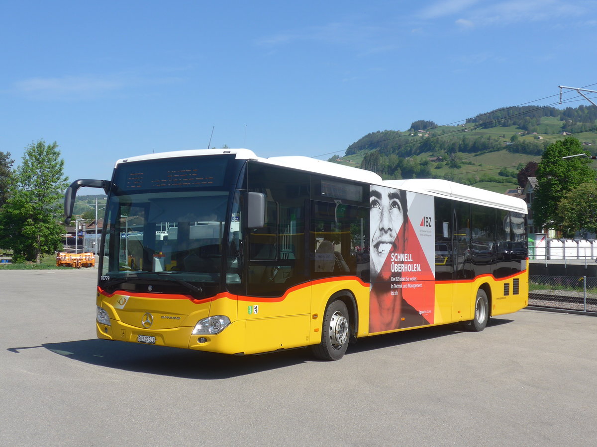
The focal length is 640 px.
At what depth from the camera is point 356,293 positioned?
33.3ft

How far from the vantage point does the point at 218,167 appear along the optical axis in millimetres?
8211

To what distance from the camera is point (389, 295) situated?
11062 millimetres

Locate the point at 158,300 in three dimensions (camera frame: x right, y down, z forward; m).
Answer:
(-1.79, 0.98, 8.12)

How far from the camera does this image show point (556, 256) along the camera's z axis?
3659 centimetres

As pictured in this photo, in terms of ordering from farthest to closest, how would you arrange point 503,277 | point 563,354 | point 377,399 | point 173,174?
1. point 503,277
2. point 563,354
3. point 173,174
4. point 377,399

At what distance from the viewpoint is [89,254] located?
189 ft

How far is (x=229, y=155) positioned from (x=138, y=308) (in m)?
2.33

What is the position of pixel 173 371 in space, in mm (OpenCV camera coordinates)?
(-1663, 1982, 8477)

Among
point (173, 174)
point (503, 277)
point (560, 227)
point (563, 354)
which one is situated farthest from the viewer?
point (560, 227)

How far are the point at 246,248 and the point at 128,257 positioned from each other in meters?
1.76

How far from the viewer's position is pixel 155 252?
8.32m

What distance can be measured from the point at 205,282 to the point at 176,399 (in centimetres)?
160

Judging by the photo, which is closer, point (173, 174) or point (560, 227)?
point (173, 174)

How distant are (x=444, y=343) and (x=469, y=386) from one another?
4331 mm

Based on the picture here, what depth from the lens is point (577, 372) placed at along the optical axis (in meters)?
9.31

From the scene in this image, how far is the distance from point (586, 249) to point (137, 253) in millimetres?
47889

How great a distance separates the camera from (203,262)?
7.96 m

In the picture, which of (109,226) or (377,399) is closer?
(377,399)

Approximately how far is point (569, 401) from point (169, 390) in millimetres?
4632

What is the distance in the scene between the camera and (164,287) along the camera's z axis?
8.10 meters

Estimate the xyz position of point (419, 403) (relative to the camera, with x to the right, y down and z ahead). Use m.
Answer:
(1.33, 1.98, 7.00)

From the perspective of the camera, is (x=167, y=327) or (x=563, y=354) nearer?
(x=167, y=327)
